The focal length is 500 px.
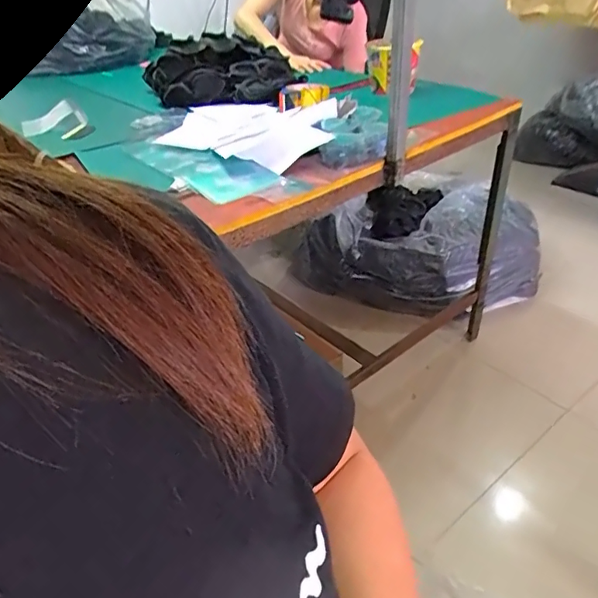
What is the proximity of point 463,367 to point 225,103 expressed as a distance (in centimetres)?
107.2

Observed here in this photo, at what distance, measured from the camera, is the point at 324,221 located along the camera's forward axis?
6.295ft

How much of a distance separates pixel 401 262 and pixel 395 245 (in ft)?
0.21

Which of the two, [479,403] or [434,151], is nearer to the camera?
[434,151]

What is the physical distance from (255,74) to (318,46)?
2.181 feet

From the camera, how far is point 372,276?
1800mm

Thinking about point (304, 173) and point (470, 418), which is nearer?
point (304, 173)

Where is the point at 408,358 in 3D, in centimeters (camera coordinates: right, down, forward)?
(33.6, 18.2, 154.7)

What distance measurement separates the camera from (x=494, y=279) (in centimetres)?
180.5

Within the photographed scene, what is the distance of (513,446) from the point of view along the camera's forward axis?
148.1cm

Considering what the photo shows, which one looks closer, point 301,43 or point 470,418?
point 470,418

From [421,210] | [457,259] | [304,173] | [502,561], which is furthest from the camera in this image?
[421,210]

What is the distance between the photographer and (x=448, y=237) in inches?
70.13

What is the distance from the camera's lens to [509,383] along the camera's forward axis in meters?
1.60

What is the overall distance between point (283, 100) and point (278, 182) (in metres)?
0.31

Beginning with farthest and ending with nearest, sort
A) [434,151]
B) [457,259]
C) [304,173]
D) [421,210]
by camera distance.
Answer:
1. [421,210]
2. [457,259]
3. [434,151]
4. [304,173]

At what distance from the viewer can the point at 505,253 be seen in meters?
1.78

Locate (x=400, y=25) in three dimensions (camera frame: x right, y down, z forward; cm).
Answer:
(16.1, -43.0, 79.4)

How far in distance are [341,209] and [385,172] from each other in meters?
0.90

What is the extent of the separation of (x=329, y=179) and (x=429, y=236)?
3.202 feet

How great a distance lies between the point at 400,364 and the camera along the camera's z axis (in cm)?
151.5

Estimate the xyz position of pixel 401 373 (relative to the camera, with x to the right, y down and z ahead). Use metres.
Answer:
(0.318, 0.231, 1.559)

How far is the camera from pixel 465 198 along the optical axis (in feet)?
6.51
